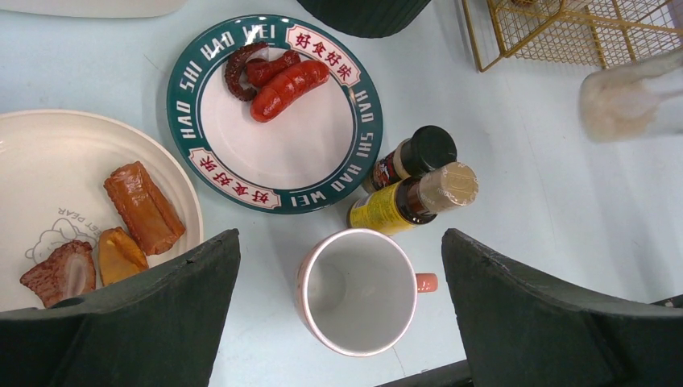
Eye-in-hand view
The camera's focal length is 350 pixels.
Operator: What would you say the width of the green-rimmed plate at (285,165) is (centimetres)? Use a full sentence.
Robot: From the image, the width of the green-rimmed plate at (285,165) is estimated at 19.7 centimetres.
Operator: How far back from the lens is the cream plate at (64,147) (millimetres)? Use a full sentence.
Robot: From the lens, the cream plate at (64,147) is about 269 millimetres away.
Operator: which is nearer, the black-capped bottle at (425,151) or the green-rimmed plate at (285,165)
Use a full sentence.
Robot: Of the black-capped bottle at (425,151) and the green-rimmed plate at (285,165), the lower depth value goes to the black-capped bottle.
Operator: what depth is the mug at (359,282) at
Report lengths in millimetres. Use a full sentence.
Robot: The estimated depth of the mug at (359,282) from the camera is 295 millimetres.
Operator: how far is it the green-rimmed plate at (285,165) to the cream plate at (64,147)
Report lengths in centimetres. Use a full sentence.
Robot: The cream plate at (64,147) lies at a distance from the green-rimmed plate at (285,165) of about 17.5 centimetres.
